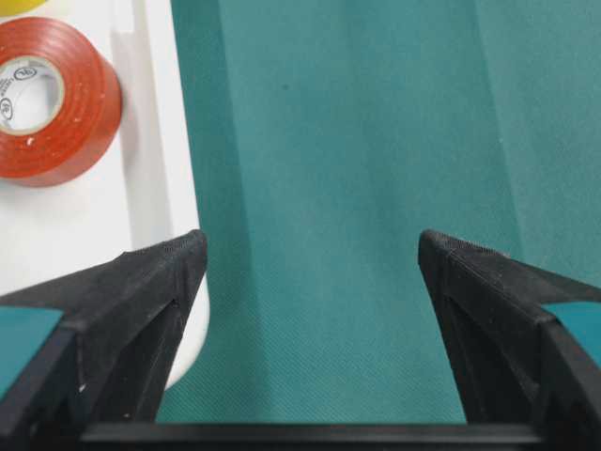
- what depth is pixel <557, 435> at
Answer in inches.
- approximately 3.4in
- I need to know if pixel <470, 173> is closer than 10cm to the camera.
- no
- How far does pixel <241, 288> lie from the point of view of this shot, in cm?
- approximately 25.5cm
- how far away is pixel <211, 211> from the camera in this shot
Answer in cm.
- approximately 26.3cm
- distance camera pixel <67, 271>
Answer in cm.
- approximately 26.5cm
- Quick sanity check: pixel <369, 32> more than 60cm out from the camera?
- no
